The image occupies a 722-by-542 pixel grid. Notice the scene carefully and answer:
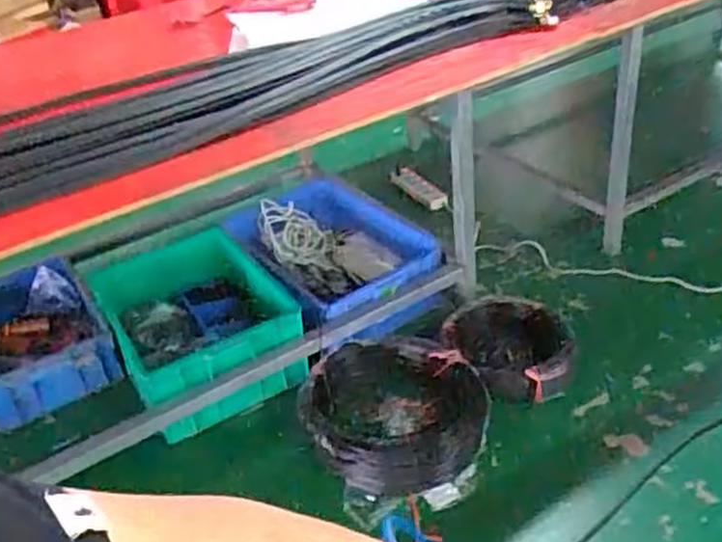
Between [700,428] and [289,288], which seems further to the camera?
[289,288]

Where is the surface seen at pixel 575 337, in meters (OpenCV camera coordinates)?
(0.551, 0.170, 1.935)

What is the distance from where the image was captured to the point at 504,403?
172.5 centimetres

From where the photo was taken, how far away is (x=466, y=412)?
172.9cm

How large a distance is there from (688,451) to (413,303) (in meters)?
0.725

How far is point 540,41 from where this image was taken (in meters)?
1.685

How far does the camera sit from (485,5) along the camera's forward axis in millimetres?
1719

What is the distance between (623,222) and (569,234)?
0.157 metres

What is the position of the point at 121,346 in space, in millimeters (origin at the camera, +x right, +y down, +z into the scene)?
(-596, 188, 1862)

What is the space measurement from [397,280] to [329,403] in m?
0.385

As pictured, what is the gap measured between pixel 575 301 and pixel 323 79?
93.2 centimetres

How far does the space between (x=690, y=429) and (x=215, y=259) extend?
1.285 metres

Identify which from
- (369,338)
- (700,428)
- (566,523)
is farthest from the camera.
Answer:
(369,338)

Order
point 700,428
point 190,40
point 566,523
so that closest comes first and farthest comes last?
point 566,523
point 700,428
point 190,40

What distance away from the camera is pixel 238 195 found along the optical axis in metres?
2.491

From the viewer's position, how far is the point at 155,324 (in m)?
2.077

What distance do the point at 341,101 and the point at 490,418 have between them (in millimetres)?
780

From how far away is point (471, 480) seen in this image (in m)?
1.615

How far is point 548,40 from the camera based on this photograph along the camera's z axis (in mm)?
1704

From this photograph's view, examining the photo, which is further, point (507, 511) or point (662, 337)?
point (662, 337)

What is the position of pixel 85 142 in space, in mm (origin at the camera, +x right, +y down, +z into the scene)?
(-534, -250, 1442)

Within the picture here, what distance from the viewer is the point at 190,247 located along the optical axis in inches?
84.19
